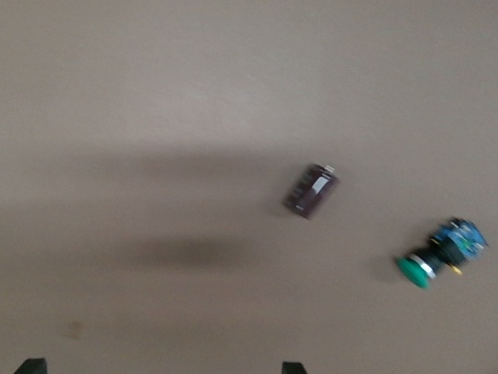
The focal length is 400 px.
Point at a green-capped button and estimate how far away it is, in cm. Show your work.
Location: (439, 252)
Edges: (409, 280), (477, 228)
Size in the image = √((477 − 409)² + (280 − 228)²) = 86 px
Physical size ≈ 8.3 cm
Depth = focal length × physical size / size in the image = 400 × 8.3 / 86 = 38.6 cm
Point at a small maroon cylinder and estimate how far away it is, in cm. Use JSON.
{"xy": [312, 190], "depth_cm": 39.6}
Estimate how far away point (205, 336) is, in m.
0.47
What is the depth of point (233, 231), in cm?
43.4
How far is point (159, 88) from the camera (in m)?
0.40
